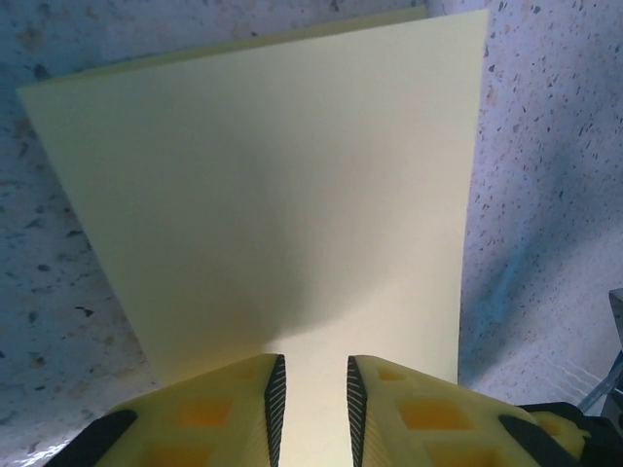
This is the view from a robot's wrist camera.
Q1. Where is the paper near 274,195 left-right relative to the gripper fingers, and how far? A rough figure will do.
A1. Left 1 centimetre

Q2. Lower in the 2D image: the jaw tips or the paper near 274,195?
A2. The jaw tips

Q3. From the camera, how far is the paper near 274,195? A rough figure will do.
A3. ~9 centimetres

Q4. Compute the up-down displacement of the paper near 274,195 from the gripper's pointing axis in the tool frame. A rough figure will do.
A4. Up 4 centimetres

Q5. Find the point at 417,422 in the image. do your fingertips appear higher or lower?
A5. Higher

